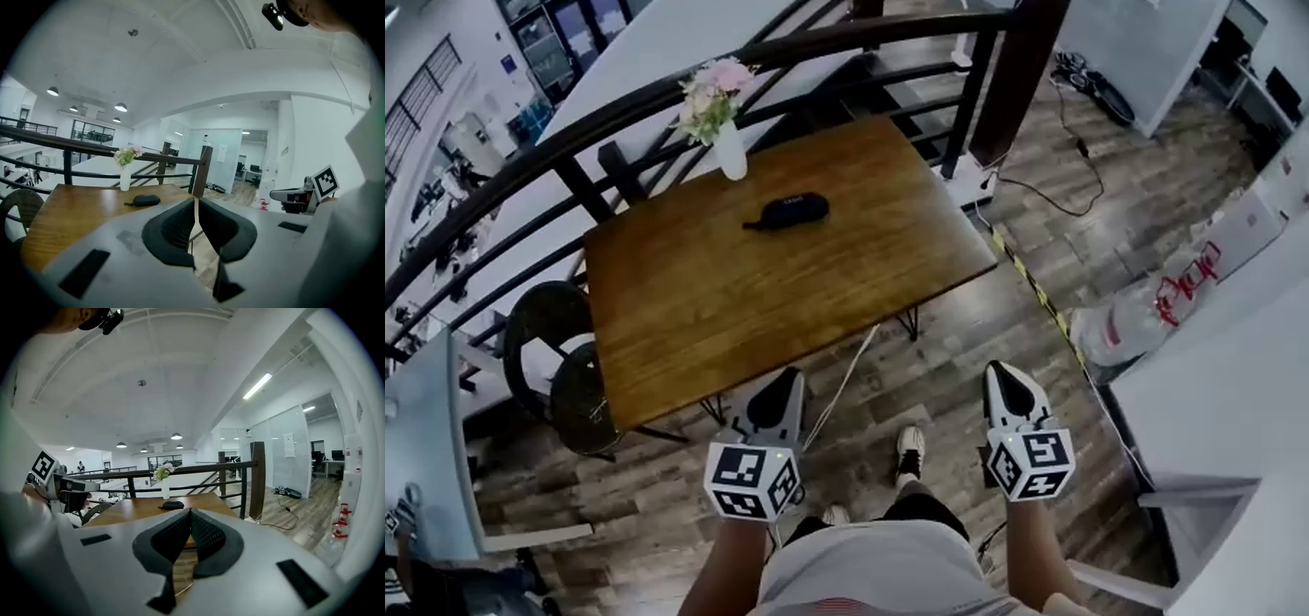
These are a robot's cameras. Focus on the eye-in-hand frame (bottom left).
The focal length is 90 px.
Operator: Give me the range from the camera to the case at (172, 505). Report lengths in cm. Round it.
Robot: ~61 cm
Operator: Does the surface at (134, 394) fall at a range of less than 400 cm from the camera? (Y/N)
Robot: Y
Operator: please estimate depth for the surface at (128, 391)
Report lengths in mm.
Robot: ~2029 mm
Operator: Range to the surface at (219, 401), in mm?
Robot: ~1700 mm
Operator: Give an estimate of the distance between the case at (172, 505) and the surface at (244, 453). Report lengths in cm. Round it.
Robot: ~382 cm
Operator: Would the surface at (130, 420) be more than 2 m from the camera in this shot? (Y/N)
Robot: Y
